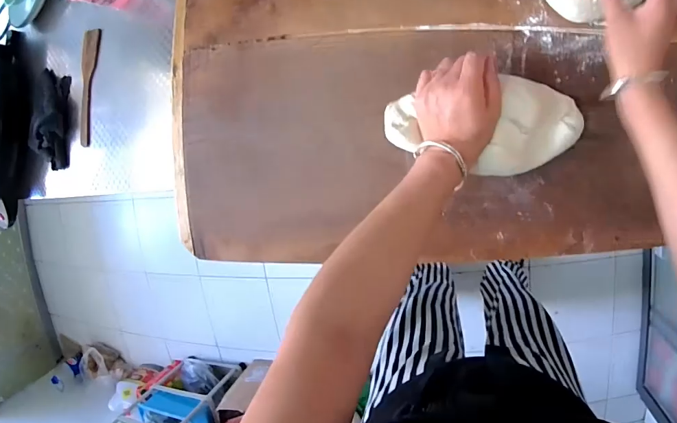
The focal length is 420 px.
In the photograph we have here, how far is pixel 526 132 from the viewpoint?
40.2 cm

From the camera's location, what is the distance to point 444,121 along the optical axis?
40.5 cm

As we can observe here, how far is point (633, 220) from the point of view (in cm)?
42.5

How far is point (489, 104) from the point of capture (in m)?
0.387

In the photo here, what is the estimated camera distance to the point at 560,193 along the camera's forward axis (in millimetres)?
447

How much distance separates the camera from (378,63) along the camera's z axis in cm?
47.3

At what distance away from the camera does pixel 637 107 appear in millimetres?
283

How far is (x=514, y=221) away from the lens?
465mm

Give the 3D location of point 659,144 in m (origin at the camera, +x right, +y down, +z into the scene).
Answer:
(0.261, -0.052, 0.271)

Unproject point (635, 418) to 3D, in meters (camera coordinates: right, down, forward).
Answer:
(1.067, 0.865, 1.202)

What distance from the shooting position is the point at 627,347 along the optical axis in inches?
46.22

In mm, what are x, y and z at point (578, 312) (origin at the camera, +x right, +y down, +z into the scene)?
(780, 363, 1223)
